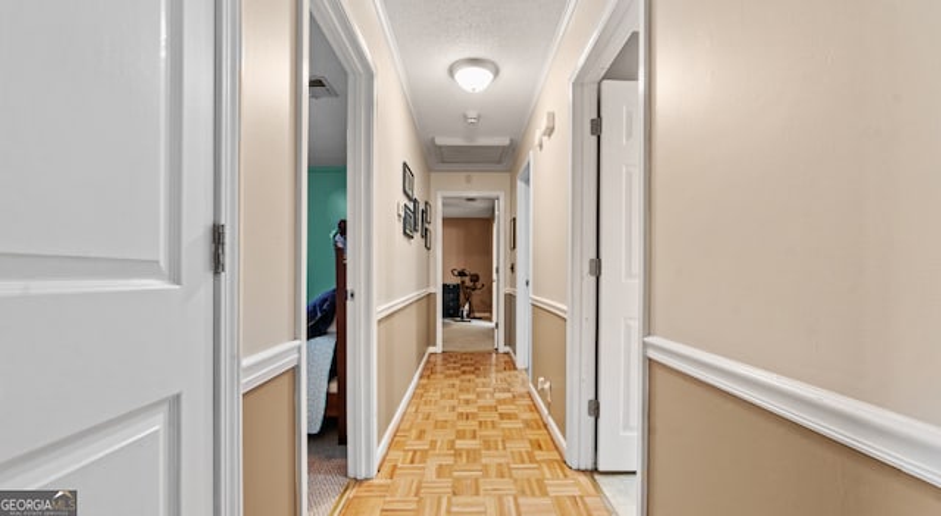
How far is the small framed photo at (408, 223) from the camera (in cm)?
343.2
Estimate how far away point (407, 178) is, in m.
3.449
